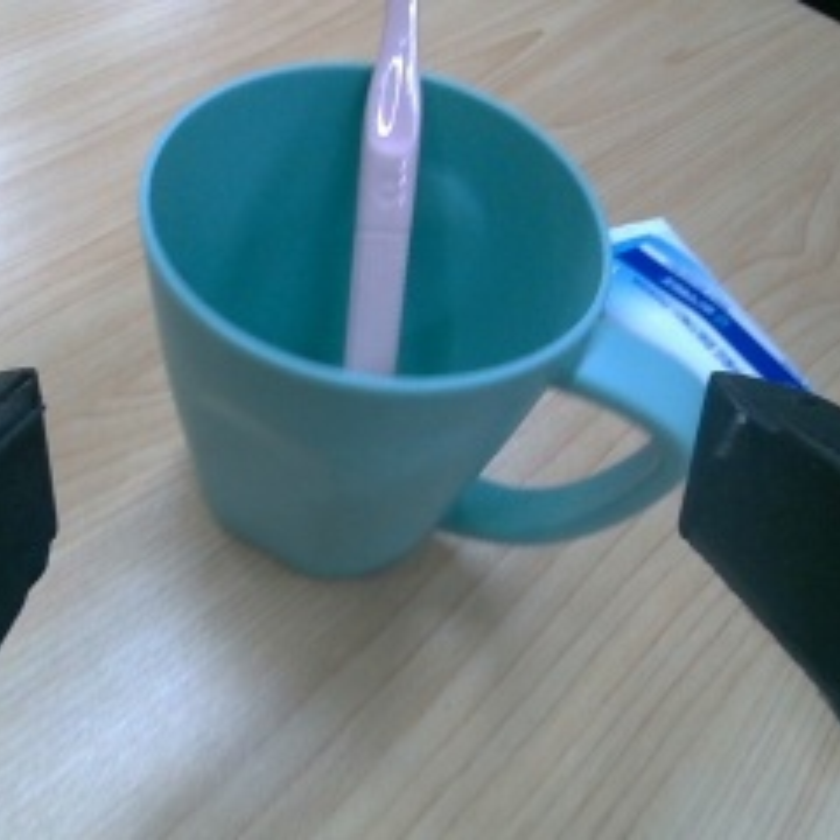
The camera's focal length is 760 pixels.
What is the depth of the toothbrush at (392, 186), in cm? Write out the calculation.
Physical size ≈ 1.2 cm
Opposite edges: (358, 184), (414, 188)
Size in the image = √((414 − 358)² + (188 − 184)²) = 56 px
Depth = focal length × physical size ÷ size in the image = 760 × 1.2 ÷ 56 = 16.3 cm
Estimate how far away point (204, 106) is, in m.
0.15
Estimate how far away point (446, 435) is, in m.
0.13
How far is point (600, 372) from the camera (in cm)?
13.6
